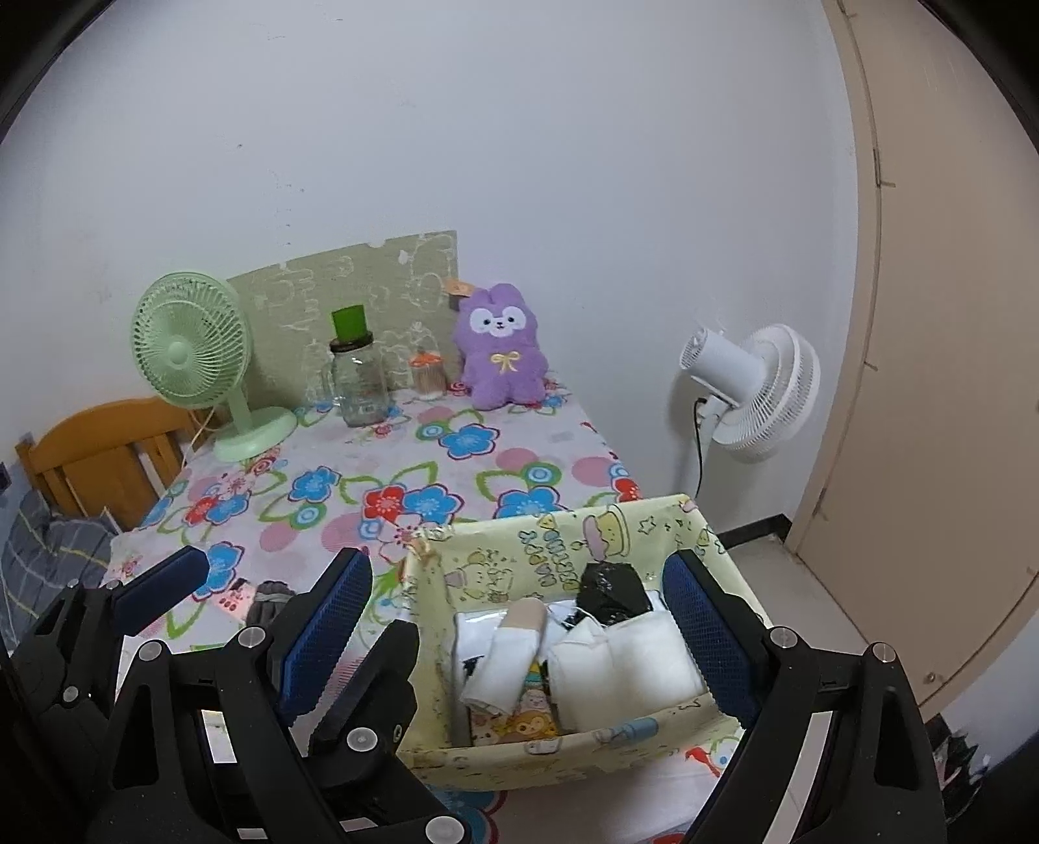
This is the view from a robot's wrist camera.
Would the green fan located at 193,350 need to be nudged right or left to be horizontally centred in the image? right
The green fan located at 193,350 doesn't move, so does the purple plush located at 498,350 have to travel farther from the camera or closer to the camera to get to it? closer
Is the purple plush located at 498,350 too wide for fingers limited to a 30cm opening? no
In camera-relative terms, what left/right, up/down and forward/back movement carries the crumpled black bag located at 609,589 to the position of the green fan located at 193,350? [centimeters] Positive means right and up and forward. [-51.0, 22.7, 16.0]
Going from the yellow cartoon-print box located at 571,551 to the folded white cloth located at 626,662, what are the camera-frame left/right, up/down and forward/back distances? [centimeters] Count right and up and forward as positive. [2.7, -5.4, -6.6]
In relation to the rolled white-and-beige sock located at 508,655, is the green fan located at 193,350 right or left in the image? left
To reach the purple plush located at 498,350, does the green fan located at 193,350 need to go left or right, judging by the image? right
